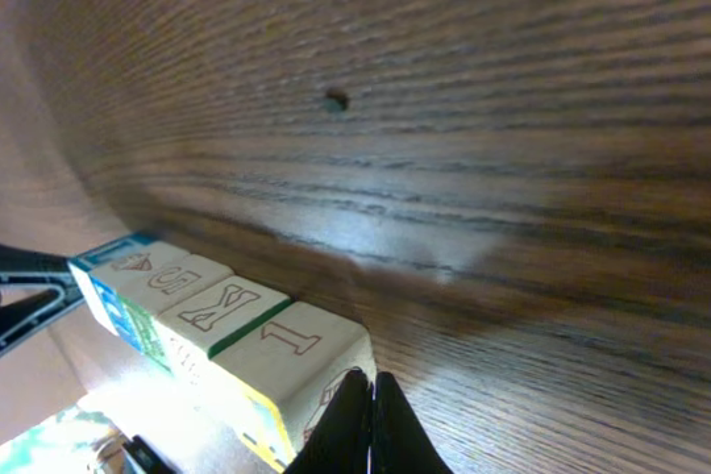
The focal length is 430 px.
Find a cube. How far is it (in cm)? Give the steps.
Pixel: (153, 294)
Edge pixels: (138, 336), (193, 254)
Span in pixels = sqrt((193 - 138)**2 + (336 - 254)**2) = 99 px
True span ~ 3.4 cm
Depth = focal length * true span / span in pixels = 430 * 3.4 / 99 = 14.8 cm
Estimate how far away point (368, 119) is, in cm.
8.2
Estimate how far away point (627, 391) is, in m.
0.070
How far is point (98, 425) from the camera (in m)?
2.193
